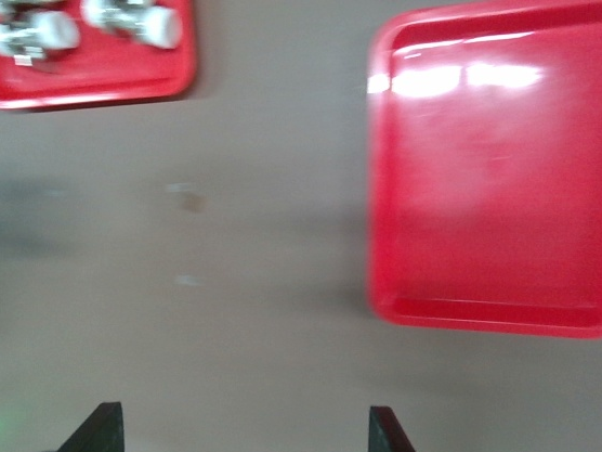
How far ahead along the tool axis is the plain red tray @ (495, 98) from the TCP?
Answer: Approx. 28.6 centimeters.
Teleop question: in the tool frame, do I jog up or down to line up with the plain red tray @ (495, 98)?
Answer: Up.
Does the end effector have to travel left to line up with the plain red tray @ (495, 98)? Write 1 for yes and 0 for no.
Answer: 0
